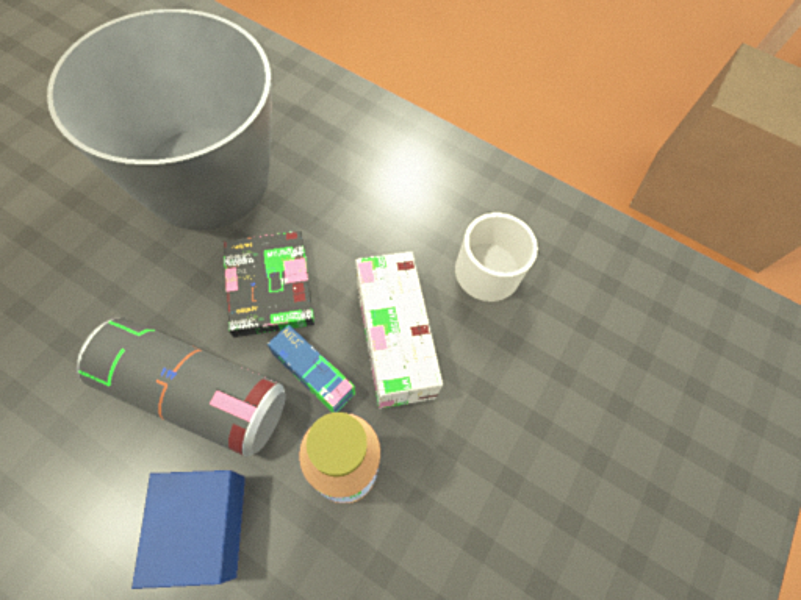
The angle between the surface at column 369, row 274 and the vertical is 90 deg.
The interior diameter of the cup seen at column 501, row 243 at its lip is 0.05 metres.
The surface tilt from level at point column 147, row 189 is 80 deg.
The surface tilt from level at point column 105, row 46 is 83 deg.
